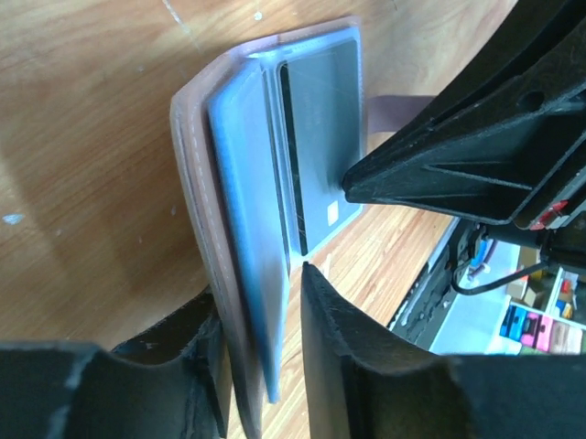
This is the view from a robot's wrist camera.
Q: Where along the depth axis is the card holder at (241, 202), counting from the camera? A rough figure will do. Tell me briefly.
A: About 93 millimetres from the camera.
Q: Checking: how far is point (456, 373) from my camera right now? A rough figure will do. Answer in a sentence.
A: It's 34 millimetres away.
Q: I want to know how far the credit cards at (323, 128) is from the camera. A rough figure will do. Tell me briefly.
A: 173 millimetres from the camera.
Q: For this image, determine the depth of point (378, 41). A rough figure will do. Tell me briefly.
A: 212 millimetres or so.
